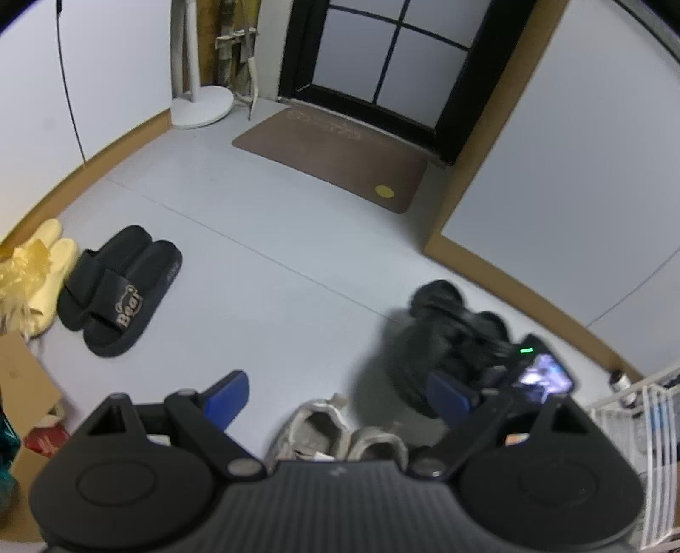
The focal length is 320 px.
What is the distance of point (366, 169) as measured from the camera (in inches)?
35.52

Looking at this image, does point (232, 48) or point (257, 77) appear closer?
point (232, 48)

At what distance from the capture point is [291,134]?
3.068ft

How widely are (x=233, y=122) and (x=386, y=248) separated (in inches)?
27.95

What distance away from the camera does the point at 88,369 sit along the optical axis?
44.2 cm

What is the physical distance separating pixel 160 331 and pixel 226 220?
0.306 m

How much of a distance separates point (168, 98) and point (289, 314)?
2.701ft

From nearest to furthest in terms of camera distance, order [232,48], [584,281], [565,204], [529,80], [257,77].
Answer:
[529,80] < [565,204] < [584,281] < [232,48] < [257,77]

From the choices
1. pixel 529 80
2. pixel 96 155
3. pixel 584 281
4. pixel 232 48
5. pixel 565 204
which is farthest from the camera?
pixel 232 48

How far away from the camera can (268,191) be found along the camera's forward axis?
2.509ft

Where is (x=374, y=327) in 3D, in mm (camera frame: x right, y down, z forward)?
(76, 58, 622)

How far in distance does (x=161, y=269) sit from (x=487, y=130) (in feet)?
2.515

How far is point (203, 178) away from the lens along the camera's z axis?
74.9 cm

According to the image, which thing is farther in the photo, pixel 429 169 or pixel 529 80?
pixel 429 169

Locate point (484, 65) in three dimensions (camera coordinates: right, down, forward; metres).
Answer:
(0.456, -0.717, 0.686)

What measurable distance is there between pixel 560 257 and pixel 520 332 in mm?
227

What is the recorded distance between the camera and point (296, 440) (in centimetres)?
42.6

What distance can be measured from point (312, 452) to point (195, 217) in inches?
22.77

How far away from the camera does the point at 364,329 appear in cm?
61.4

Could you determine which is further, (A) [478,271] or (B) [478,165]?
(A) [478,271]

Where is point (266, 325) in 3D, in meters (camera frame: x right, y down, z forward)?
(-0.131, 0.050, 0.575)

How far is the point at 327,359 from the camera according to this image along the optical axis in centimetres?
56.7

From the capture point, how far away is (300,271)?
2.149 feet
